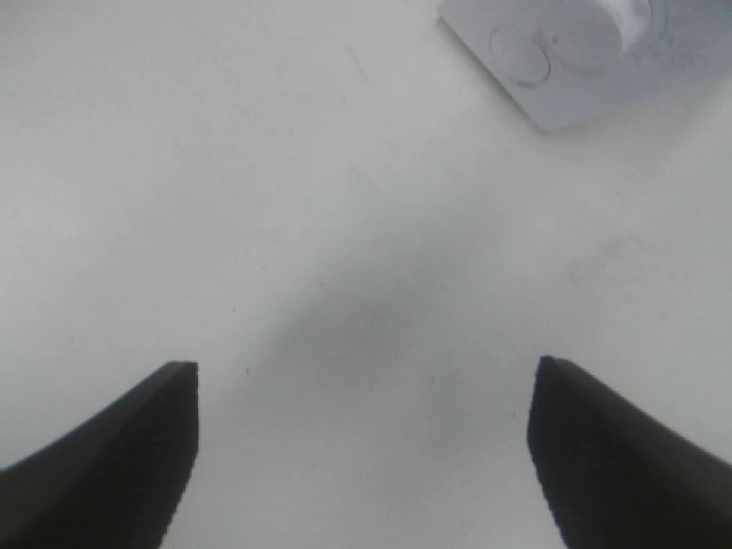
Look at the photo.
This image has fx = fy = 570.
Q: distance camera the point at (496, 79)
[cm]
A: 32.7 cm
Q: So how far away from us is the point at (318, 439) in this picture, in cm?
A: 30.5 cm
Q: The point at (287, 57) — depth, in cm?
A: 29.9 cm
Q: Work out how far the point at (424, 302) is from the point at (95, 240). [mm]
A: 172 mm
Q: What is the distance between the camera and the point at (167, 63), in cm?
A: 28.4 cm
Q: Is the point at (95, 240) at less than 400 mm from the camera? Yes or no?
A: yes
